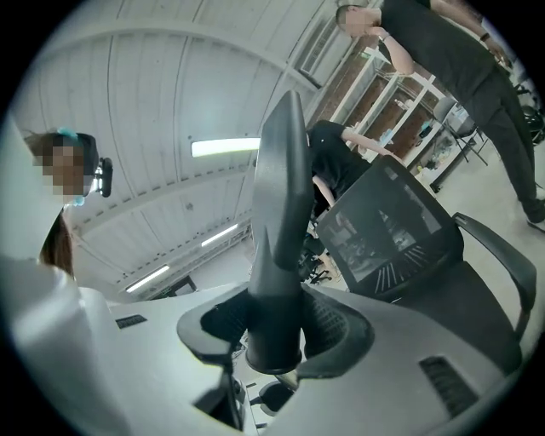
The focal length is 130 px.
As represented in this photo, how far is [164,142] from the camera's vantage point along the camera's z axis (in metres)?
1.260

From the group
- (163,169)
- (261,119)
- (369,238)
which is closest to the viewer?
(369,238)

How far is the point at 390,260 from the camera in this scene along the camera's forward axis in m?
0.412

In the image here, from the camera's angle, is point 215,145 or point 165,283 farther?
point 165,283

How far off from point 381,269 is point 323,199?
246.9 cm

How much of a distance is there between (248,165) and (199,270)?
181.36 inches

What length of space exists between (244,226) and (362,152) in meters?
4.791

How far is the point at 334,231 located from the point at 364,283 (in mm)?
277

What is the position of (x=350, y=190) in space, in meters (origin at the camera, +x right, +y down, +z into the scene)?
(0.342, -0.145, 0.536)

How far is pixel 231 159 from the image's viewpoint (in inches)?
96.50

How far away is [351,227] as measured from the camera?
1.768 ft

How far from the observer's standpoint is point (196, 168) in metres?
1.991

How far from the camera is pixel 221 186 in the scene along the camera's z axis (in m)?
2.862

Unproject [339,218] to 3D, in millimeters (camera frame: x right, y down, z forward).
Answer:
(304, -17, 583)

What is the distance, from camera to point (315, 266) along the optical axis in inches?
98.88

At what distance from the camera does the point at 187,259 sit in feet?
12.997

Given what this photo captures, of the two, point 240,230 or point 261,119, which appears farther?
point 240,230
